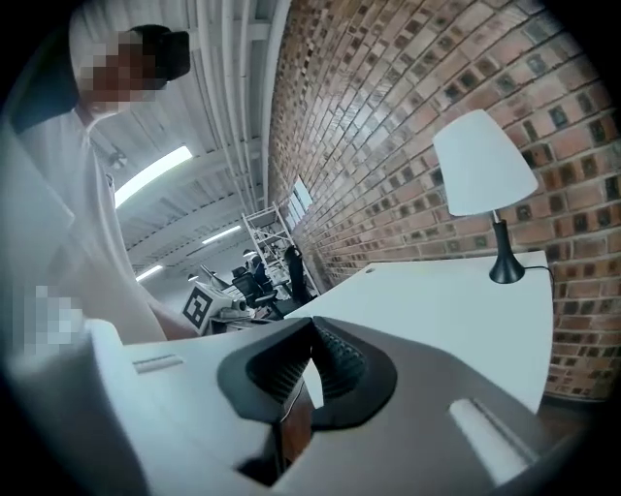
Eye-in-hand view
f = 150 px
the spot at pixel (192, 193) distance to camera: 251.2 cm
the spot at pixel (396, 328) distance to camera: 29.2 cm
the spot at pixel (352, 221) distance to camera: 88.7 cm
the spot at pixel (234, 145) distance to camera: 185.5 cm
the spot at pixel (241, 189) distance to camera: 298.2 cm
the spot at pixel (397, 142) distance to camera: 41.9 cm
